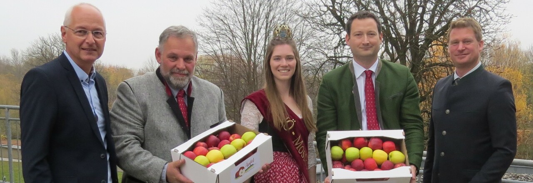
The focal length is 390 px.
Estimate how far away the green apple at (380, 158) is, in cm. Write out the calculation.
Edges: (375, 150), (384, 161)
True span ≈ 9.2 cm
Span in pixels = sqrt((384 - 375)^2 + (161 - 150)^2) = 14 px
Depth = focal length * true span / span in pixels = 390 * 9.2 / 14 = 256.3 cm
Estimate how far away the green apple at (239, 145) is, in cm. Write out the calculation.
Edges: (233, 139), (242, 148)
True span ≈ 7.5 cm
Span in pixels = sqrt((242 - 233)^2 + (148 - 139)^2) = 13 px
Depth = focal length * true span / span in pixels = 390 * 7.5 / 13 = 225.0 cm
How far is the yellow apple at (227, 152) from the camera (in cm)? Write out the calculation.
Edges: (222, 154), (234, 146)
True span ≈ 8.3 cm
Span in pixels = sqrt((234 - 222)^2 + (154 - 146)^2) = 14 px
Depth = focal length * true span / span in pixels = 390 * 8.3 / 14 = 231.2 cm
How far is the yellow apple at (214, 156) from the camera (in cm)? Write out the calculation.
Edges: (205, 156), (223, 156)
True span ≈ 10.4 cm
Span in pixels = 223 - 205 = 18 px
Depth = focal length * true span / span in pixels = 390 * 10.4 / 18 = 225.3 cm
